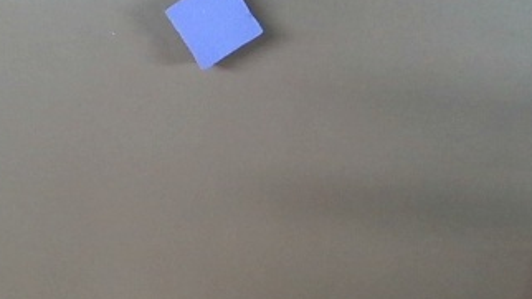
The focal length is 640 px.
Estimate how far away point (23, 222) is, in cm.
64.1
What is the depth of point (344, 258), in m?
0.627
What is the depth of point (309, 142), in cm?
60.3
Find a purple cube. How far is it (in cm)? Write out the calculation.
Pixel: (213, 20)
Edge pixels: (184, 40), (244, 1)
Size in pixels = sqrt((244 - 184)^2 + (40 - 1)^2) = 72 px
True size ≈ 5.8 cm
Depth = focal length * true size / size in pixels = 640 * 5.8 / 72 = 51.6 cm
